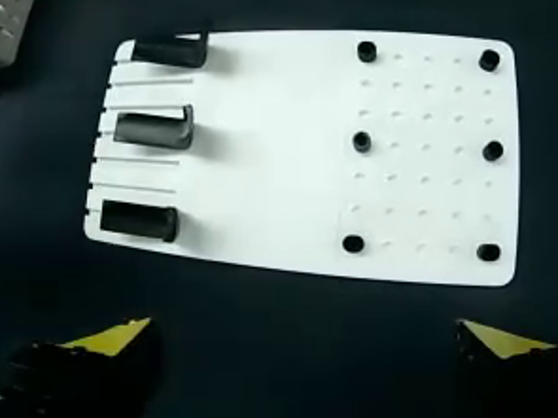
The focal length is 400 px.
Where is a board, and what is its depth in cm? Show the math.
Position in the image: (320, 161)
Edges: (298, 271), (315, 31)
Span in the image = sqrt((315 - 298)^2 + (271 - 31)^2) = 241 px
Real span: about 15.8 cm
Depth = focal length * real span / span in the image = 400 * 15.8 / 241 = 26.2 cm
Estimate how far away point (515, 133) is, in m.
0.23
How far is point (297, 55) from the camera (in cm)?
25.8
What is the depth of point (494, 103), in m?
0.23
